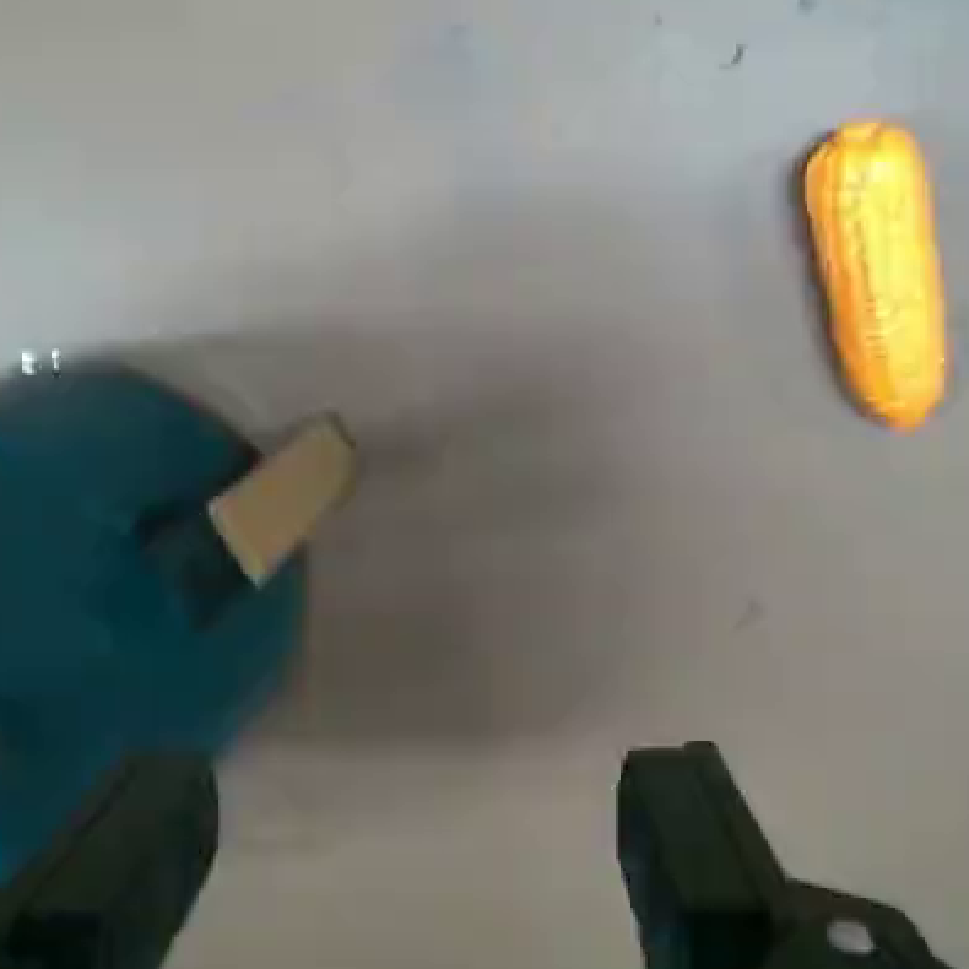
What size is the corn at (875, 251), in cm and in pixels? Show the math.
True size ≈ 13.3 cm
Edge pixels: (857, 122), (900, 428)
Size in the image = sqrt((900 - 857)^2 + (428 - 122)^2) = 309 px
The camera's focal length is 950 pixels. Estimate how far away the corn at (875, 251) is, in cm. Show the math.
Distance from the camera = focal length * true size / size in the image = 950 * 13.3 / 309 = 40.9 cm
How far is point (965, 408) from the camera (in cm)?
44.0
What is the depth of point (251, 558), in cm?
36.1
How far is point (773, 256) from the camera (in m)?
0.429
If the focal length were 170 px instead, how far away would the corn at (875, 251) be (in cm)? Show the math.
Distance from the camera = focal length * true size / size in the image = 170 * 13.3 / 309 = 7.3 cm
